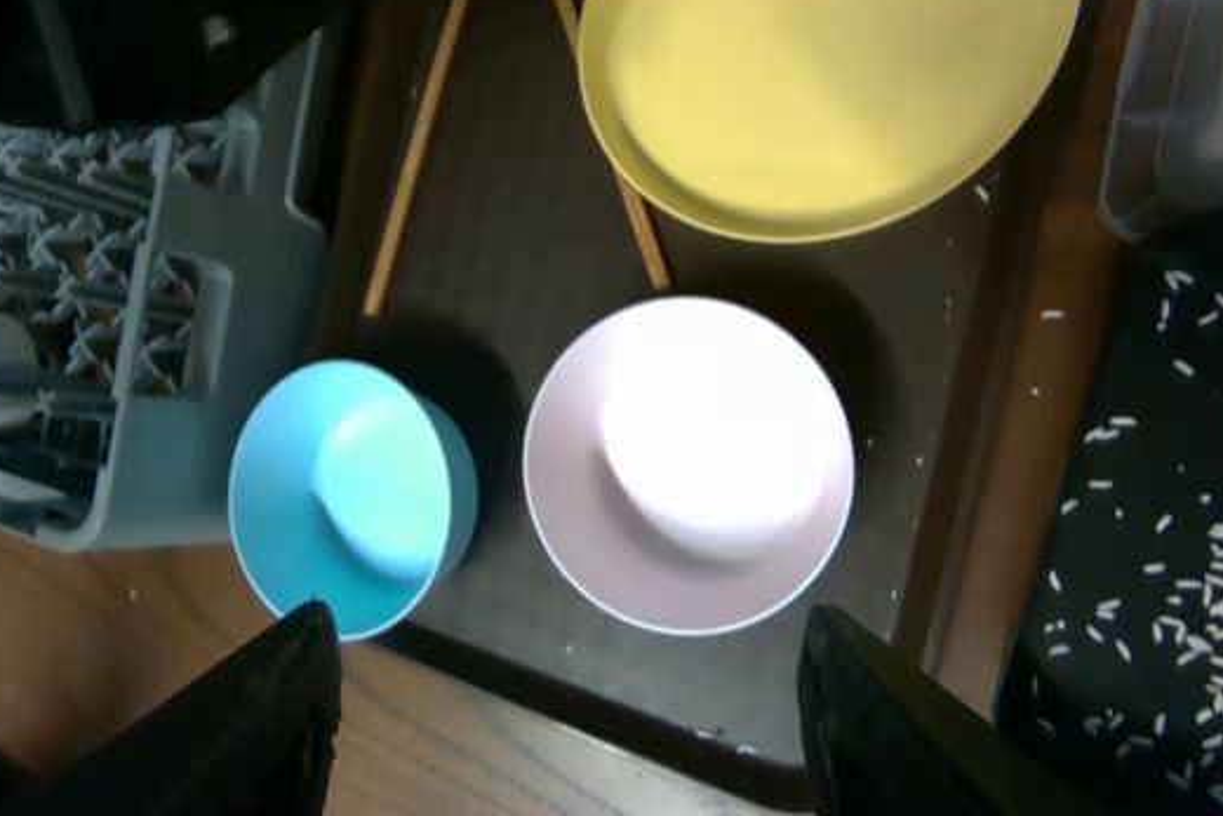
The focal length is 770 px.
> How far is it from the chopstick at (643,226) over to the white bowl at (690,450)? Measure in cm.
9.9
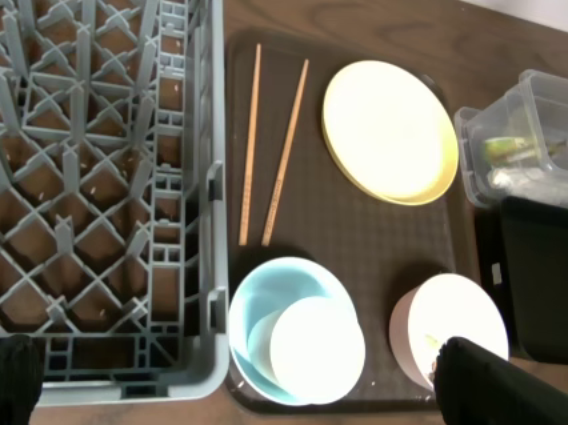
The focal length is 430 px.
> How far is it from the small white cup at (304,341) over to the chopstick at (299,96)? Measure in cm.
28.9
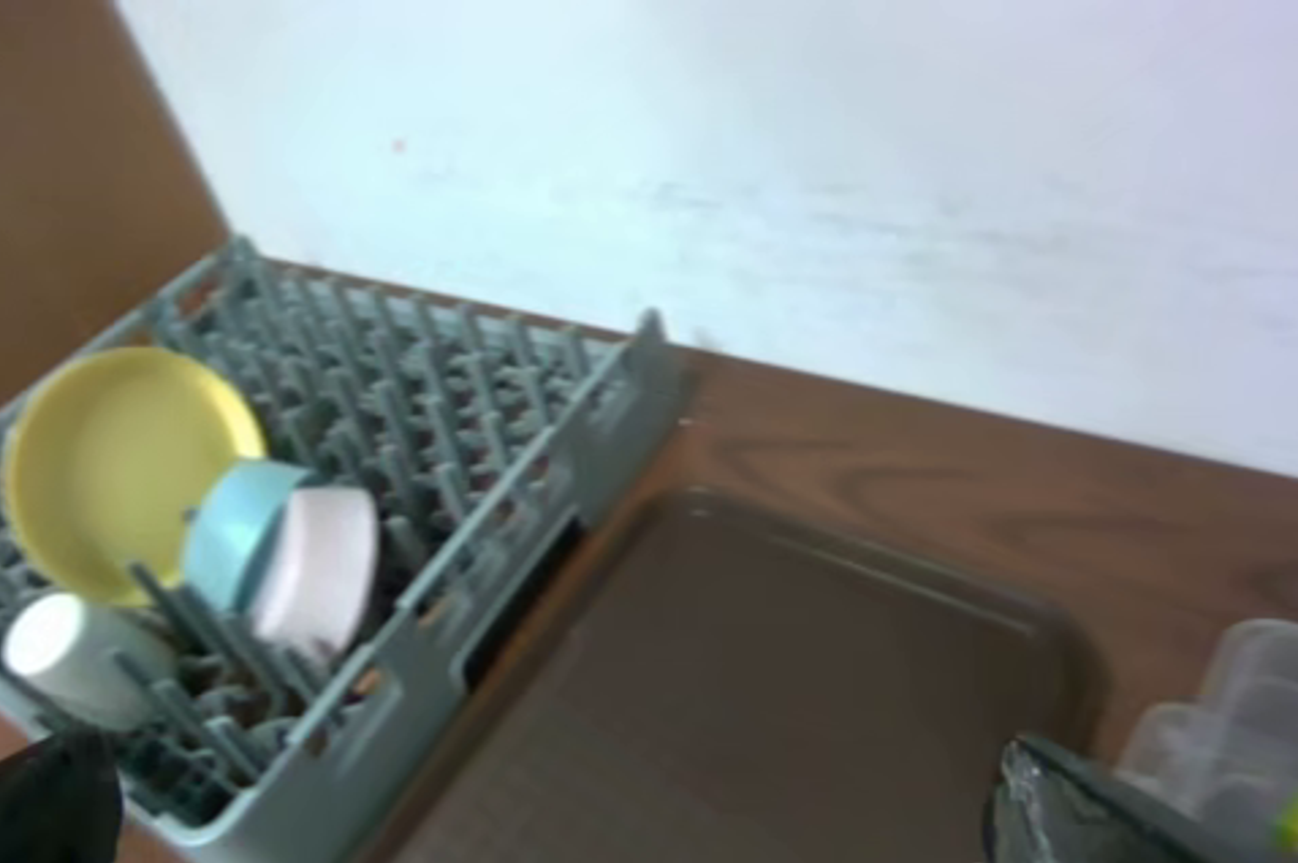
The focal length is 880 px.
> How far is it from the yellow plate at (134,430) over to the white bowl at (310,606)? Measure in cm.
21.7
